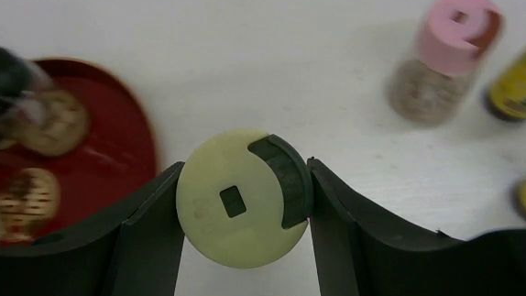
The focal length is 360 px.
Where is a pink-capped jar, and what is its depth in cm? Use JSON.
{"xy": [446, 55], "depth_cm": 23.8}
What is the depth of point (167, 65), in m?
0.388
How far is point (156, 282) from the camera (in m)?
0.101
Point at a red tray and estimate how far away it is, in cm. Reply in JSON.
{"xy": [121, 137], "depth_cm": 35.7}
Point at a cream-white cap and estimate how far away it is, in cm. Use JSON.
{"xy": [235, 202], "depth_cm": 11.9}
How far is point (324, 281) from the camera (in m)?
0.113
